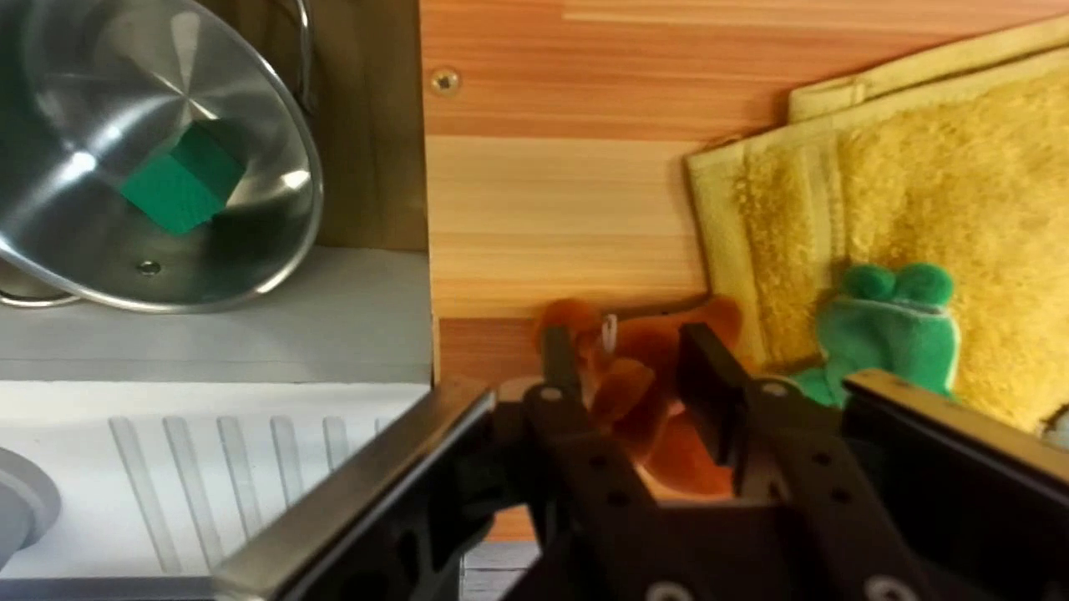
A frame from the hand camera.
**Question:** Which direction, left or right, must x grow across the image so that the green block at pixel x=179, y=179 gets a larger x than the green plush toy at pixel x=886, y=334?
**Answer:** left

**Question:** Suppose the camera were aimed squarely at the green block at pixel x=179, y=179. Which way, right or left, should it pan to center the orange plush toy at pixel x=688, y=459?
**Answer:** right

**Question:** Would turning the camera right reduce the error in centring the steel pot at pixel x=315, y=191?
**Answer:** no

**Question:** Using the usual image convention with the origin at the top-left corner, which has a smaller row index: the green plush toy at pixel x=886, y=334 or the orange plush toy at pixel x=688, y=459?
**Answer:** the green plush toy

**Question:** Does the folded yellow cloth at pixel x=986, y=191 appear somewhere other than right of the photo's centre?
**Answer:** no

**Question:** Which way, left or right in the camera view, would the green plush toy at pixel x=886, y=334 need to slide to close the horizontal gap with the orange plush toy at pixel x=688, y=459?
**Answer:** left

